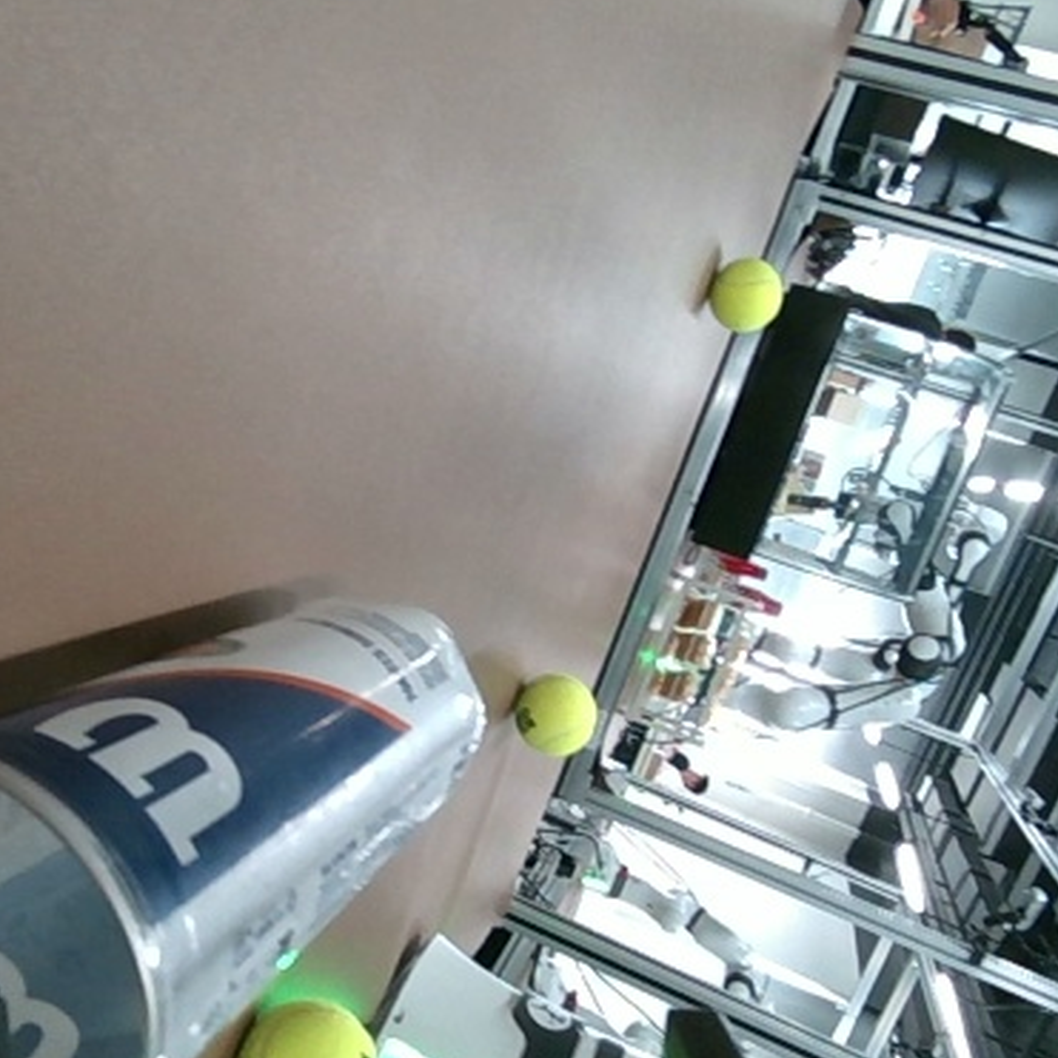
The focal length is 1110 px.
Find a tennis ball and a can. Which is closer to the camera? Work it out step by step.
Tennis ball: pixel (306, 1053), depth ≈ 49.9 cm
Can: pixel (104, 859), depth ≈ 17.3 cm
Compare the depths: 17.3 < 49.9
Closer to the camera: can
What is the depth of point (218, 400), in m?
0.26
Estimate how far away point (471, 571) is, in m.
0.58
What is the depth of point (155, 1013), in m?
0.18
